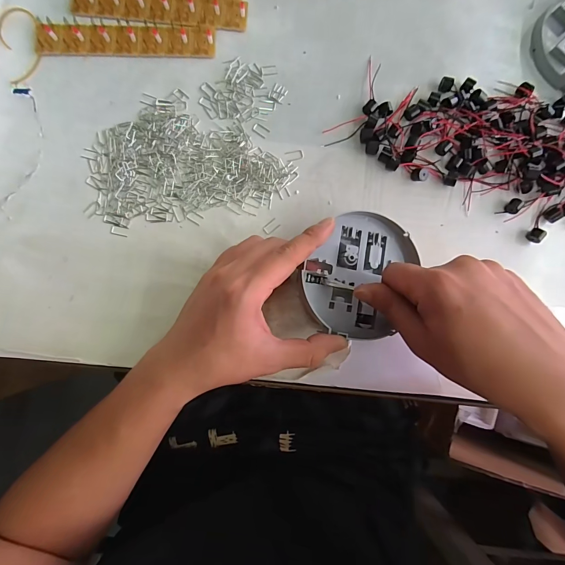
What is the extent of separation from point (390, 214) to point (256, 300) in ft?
0.522

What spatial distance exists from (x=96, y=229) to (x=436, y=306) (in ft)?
0.927

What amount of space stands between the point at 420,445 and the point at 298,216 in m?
0.653

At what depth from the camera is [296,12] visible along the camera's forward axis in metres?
0.313

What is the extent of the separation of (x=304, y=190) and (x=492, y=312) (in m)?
0.180

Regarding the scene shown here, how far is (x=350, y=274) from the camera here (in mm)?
274

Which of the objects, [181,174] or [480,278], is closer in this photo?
[480,278]

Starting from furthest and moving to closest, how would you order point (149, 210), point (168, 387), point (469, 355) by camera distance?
point (149, 210) > point (168, 387) > point (469, 355)

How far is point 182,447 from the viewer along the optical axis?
0.388 metres

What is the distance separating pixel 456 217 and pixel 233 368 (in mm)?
240

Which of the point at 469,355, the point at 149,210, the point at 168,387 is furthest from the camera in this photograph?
the point at 149,210

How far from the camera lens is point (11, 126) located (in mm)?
287

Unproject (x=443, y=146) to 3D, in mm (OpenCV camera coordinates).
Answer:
(145, -123, 298)

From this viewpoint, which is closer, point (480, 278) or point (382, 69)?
point (480, 278)

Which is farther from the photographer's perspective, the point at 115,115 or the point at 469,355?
the point at 115,115

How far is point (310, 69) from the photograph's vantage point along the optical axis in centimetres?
31.1

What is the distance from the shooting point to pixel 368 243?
28.0 centimetres

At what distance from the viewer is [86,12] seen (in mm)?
295

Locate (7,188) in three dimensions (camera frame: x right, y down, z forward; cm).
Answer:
(-24.8, -8.5, 28.6)

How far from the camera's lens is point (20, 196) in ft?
0.941

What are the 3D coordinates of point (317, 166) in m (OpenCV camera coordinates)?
(0.032, -0.108, 0.303)

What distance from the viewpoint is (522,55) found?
315mm

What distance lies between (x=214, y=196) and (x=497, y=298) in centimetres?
23.1
